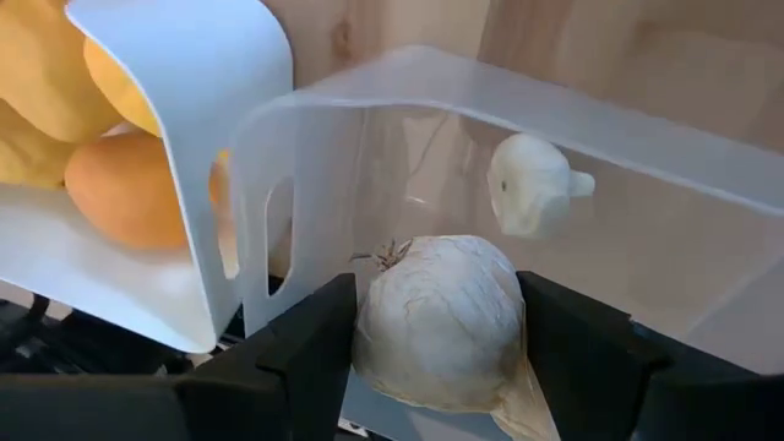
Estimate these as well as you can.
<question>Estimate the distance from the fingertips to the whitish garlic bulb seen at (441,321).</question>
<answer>about 1 in</answer>
